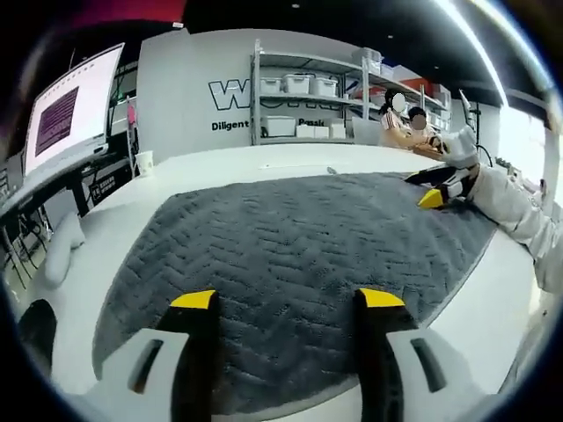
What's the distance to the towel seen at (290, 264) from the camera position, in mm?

About 151mm

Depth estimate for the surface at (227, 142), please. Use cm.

About 246.1cm

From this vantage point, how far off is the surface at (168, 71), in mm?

About 1658mm

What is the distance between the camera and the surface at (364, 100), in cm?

About 209.0cm

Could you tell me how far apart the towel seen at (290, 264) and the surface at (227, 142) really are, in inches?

About 104.8in

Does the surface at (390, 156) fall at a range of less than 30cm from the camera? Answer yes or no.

No

